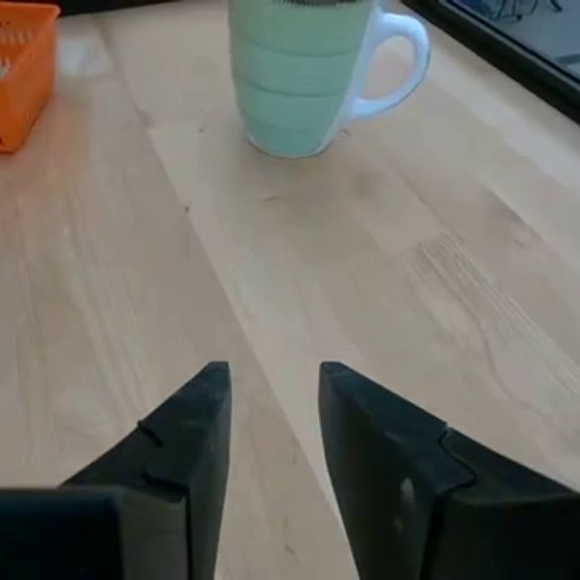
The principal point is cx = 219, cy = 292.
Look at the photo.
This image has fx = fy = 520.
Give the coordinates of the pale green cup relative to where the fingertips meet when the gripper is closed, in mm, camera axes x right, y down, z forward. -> [33, -149, 166]
